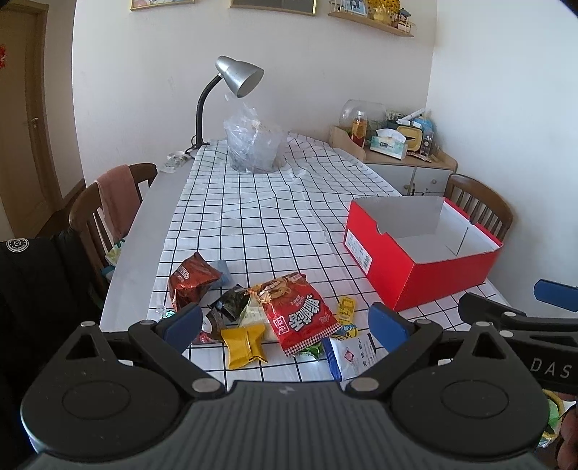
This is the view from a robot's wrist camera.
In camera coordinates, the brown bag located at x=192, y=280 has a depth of thirty-seven centimetres.
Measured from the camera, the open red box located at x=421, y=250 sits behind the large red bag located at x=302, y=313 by twenty-four centimetres.
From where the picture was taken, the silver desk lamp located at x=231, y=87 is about eighty-three centimetres away.
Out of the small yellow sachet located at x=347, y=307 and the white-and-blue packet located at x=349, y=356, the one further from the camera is the small yellow sachet.
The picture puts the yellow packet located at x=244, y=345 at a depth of thirty-three centimetres.
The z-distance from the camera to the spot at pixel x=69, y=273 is fifty-eight centimetres.
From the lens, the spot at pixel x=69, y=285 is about fifty-seven centimetres away.
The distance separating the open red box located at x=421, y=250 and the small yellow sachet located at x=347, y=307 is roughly twenty-nine centimetres.
